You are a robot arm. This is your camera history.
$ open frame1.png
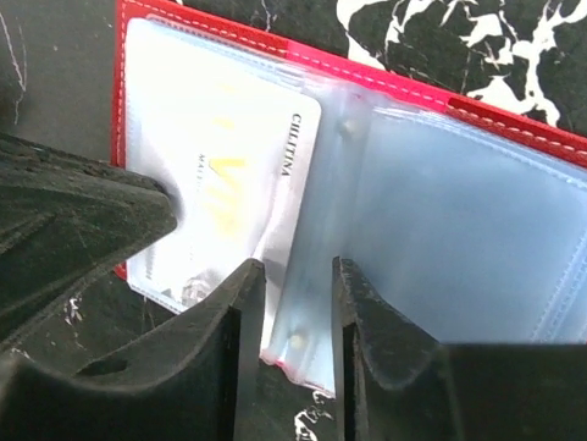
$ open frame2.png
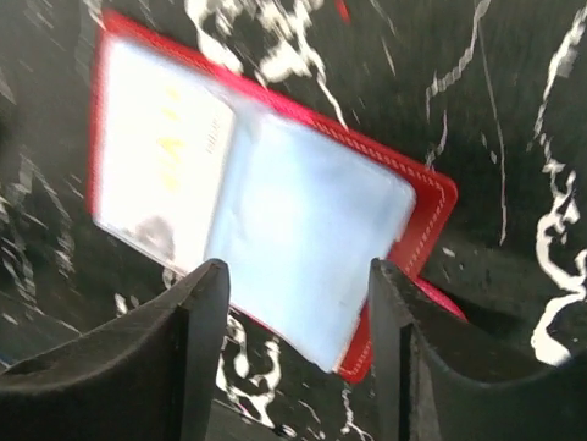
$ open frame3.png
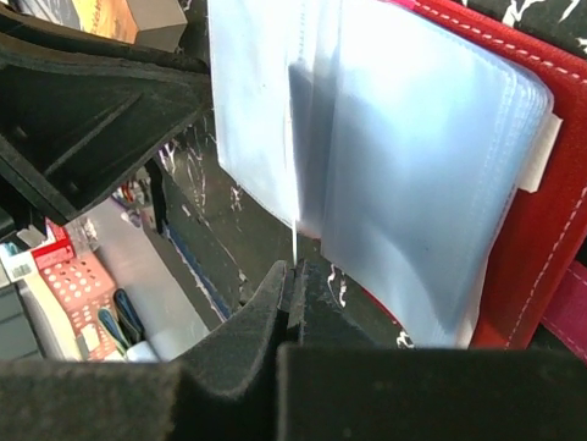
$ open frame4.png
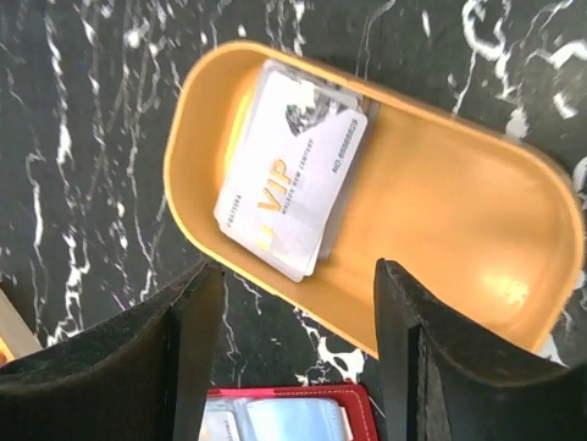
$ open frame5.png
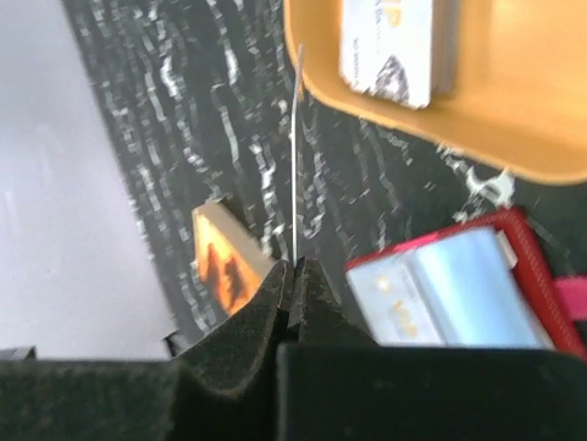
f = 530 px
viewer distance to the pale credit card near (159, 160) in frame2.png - 9 in
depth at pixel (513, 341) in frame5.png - 11 in
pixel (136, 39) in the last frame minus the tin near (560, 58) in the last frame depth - 14 in
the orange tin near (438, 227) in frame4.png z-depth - 9 in
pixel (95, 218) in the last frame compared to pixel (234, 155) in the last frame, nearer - pixel (234, 155) in the last frame
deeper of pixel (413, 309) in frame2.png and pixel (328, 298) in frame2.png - pixel (328, 298) in frame2.png
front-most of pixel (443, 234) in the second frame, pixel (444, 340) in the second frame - pixel (444, 340) in the second frame
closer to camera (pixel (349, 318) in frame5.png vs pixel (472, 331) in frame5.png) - pixel (472, 331) in frame5.png
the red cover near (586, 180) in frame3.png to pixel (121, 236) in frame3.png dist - 23 in
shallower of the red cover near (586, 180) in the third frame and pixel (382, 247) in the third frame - the red cover near (586, 180) in the third frame
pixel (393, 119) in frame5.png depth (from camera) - 10 in
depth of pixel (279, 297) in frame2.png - 9 in
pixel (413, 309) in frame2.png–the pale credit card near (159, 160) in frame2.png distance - 6 in
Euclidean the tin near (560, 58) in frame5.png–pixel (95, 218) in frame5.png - 28 in
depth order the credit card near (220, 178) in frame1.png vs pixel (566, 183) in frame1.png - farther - the credit card near (220, 178) in frame1.png
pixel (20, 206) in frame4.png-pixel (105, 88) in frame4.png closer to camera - pixel (105, 88) in frame4.png
